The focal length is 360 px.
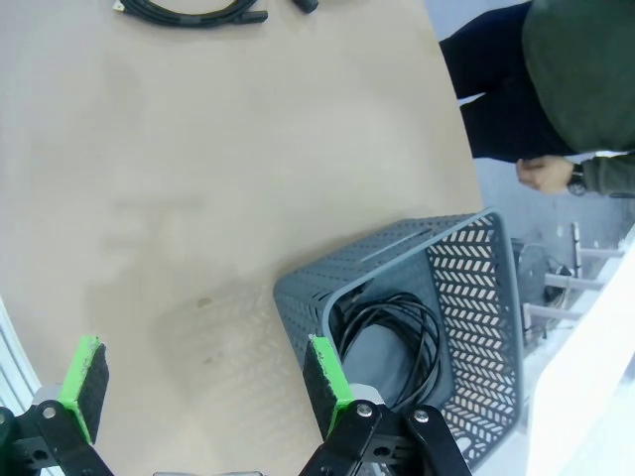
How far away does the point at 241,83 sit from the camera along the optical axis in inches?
13.32

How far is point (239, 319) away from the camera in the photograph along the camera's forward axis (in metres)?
0.340

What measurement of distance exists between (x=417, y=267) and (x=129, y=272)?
0.300 meters

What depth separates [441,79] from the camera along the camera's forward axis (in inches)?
13.41

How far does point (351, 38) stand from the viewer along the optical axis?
339mm

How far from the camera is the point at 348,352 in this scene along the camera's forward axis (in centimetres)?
34.6

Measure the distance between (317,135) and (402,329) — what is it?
0.219 m

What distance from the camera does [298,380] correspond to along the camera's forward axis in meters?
0.342

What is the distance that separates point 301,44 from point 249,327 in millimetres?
295

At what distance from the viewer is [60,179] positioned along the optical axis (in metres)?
0.280

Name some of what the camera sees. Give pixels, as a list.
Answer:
- cable [398, 328]

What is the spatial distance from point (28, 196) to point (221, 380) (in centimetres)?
26.4

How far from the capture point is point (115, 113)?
0.988ft

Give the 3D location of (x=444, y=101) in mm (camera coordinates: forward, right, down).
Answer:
(341, 140, -155)

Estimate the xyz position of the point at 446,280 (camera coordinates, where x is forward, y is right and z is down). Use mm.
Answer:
(378, 149, 34)
